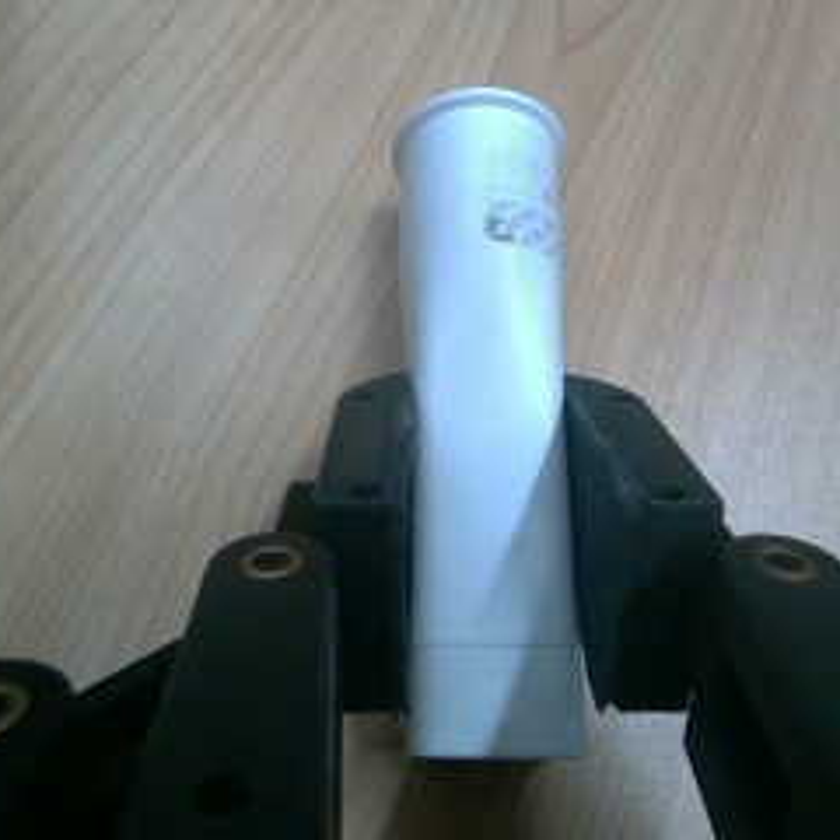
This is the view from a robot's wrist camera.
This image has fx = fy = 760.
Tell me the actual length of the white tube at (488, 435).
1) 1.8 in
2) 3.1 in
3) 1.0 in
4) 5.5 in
2
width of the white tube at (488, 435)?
0.7 in
